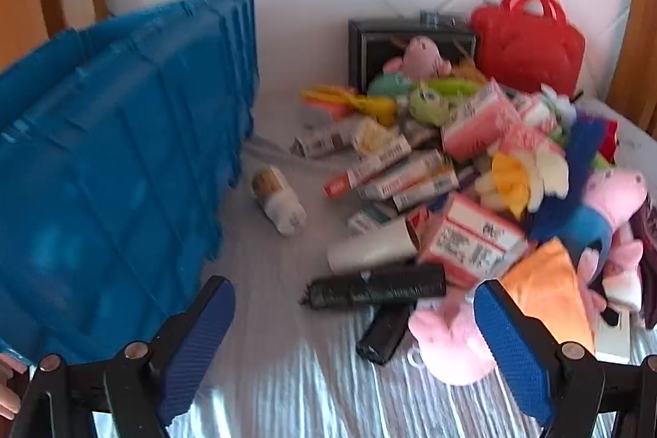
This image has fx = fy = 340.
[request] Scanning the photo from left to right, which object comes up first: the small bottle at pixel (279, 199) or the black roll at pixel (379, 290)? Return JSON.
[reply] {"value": "the small bottle"}
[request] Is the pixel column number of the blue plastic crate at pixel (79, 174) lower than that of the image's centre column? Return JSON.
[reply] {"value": "yes"}
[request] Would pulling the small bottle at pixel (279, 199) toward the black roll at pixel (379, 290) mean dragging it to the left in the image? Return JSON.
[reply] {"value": "no"}
